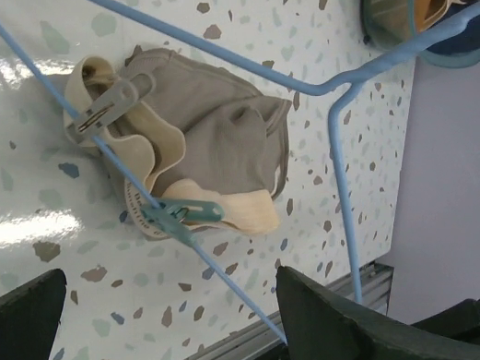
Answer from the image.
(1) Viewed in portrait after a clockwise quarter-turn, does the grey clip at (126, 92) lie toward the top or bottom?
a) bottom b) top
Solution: b) top
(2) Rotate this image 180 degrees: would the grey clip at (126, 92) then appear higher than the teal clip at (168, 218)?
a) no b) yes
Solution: a) no
